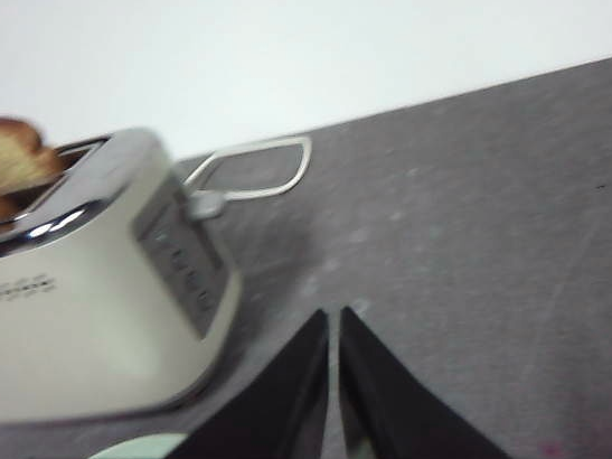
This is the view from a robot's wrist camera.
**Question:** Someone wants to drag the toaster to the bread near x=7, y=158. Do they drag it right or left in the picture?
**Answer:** left

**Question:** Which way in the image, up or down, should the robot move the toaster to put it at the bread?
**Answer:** up

